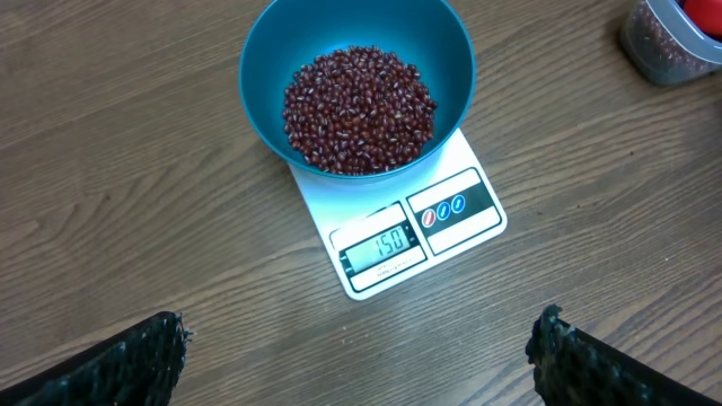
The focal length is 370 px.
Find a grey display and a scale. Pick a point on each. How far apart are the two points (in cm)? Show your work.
Grey display: at (381, 245), depth ≈ 31.2 cm
Scale: at (336, 211), depth ≈ 31.6 cm
Difference in the image plane ≈ 4.8 cm
Depth difference = 31.6 - 31.2 = 0.4 cm
Straight-line distance = sqrt(difference in the image plane^2 + depth difference^2) = sqrt(4.8^2 + 0.4^2) = 4.8 cm
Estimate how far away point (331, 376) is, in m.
0.30
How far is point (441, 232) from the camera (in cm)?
31.3
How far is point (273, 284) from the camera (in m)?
0.32
